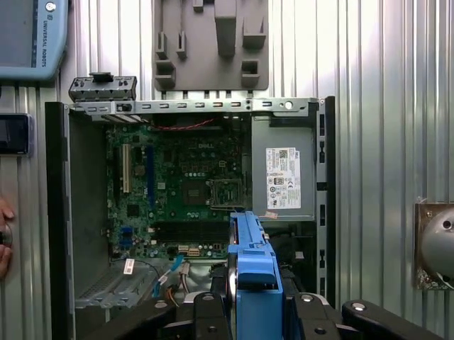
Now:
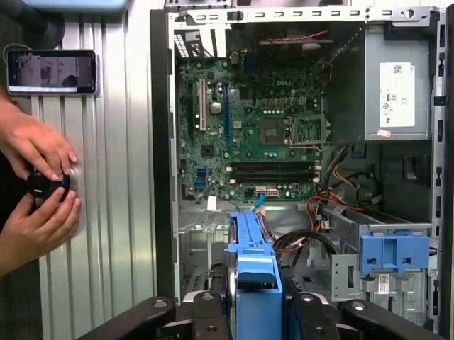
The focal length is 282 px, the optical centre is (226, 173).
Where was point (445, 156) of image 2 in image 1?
[327, 239]
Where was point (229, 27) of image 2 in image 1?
[123, 114]
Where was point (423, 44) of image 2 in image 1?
[308, 131]
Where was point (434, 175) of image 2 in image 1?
[318, 257]
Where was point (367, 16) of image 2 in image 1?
[248, 107]
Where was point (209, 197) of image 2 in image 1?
[128, 259]
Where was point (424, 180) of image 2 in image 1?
[312, 260]
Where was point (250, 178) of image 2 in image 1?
[174, 237]
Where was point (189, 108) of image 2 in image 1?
[115, 169]
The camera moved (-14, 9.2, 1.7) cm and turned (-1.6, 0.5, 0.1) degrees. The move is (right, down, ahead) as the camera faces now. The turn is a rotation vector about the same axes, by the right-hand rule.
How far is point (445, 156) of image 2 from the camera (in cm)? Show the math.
Same point in image 1: (327, 239)
Lens distortion: small
Without the rotation = (327, 239) rotated by (1.6, -0.5, -0.1) degrees = (324, 230)
Parallax in x = 324 - 445 = -121 px
Pixels from centre = 324 - 226 = 98 px
Depth = (focal length · move right - pixels from centre · move ahead) / parallax = (282 · (-14) - 98 · 1.7) / (-121) = (-3948 - 166.6) / (-121) = -4114.6 / (-121) = 34.0 cm
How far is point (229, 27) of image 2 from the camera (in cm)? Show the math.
Same point in image 1: (123, 114)
Lens distortion: small
Without the rotation = (123, 114) rotated by (1.6, -0.5, -0.1) degrees = (119, 106)
Parallax in x = 119 - 229 = -110 px
Pixels from centre = 119 - 226 = -107 px
Depth = (focal length · move right - pixels from centre · move ahead) / parallax = (282 · (-14) - (-107) · 1.7) / (-110) = (-3948 - (-181.9)) / (-110) = -3766.1 / (-110) = 34.2 cm
